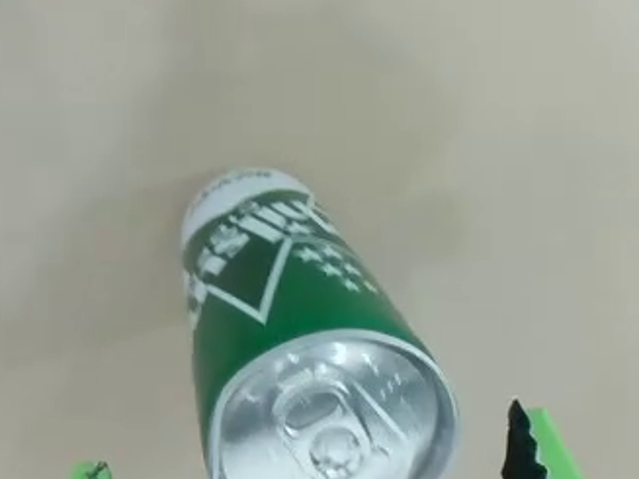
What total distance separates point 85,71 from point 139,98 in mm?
22

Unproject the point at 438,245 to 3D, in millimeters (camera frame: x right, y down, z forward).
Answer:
(47, 2, 279)

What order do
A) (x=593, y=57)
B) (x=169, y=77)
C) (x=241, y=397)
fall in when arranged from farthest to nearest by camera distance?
(x=593, y=57) → (x=169, y=77) → (x=241, y=397)

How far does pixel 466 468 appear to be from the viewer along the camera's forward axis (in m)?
0.318

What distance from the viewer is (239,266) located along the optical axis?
172 mm

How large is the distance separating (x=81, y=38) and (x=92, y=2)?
13 millimetres

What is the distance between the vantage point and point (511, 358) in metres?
0.303

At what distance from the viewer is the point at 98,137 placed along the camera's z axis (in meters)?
0.240

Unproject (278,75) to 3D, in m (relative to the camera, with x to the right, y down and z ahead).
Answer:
(-0.014, -0.058, 0.246)

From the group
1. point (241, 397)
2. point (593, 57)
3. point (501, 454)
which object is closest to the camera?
point (241, 397)

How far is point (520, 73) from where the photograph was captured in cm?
26.4

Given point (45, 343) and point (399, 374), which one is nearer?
point (399, 374)

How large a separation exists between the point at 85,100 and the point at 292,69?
0.074 metres

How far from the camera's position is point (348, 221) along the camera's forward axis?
0.268m

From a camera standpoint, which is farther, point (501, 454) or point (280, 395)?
point (501, 454)

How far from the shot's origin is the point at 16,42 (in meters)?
0.223

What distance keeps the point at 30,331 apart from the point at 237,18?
0.141 m

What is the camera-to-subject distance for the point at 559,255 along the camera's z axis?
292 mm

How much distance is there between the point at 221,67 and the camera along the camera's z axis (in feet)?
0.792

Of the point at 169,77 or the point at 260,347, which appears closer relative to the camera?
the point at 260,347

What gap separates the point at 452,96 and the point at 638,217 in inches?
4.22

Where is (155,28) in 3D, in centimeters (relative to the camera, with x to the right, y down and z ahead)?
(-5.6, -7.3, 23.3)

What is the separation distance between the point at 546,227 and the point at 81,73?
193 mm
